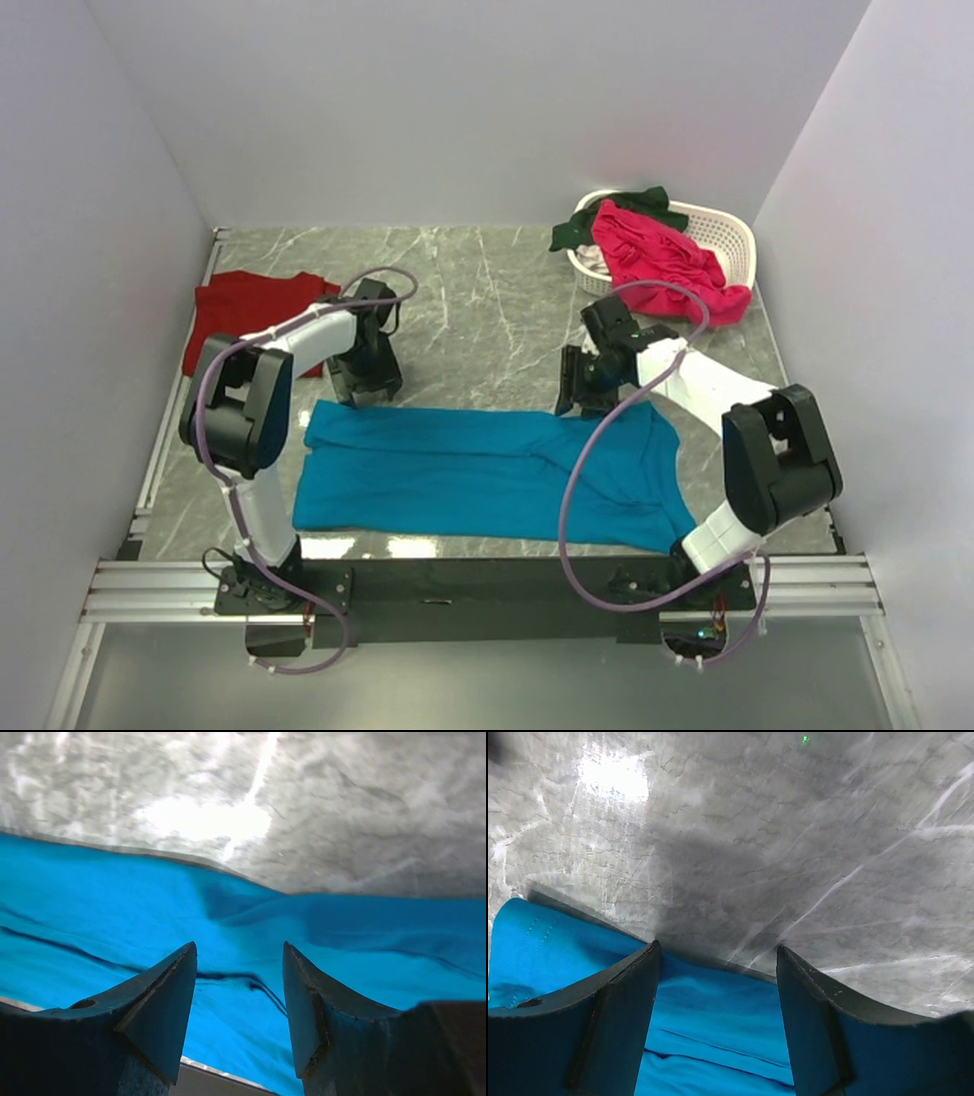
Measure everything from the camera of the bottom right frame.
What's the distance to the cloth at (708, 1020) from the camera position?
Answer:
171 millimetres
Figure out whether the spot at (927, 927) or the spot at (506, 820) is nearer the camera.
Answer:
the spot at (506, 820)
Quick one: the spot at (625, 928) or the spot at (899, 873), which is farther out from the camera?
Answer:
the spot at (625, 928)
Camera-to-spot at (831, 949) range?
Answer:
148 millimetres
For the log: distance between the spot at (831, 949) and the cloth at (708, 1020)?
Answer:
80 millimetres
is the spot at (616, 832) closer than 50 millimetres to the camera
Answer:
no
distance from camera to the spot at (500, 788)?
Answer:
107 millimetres
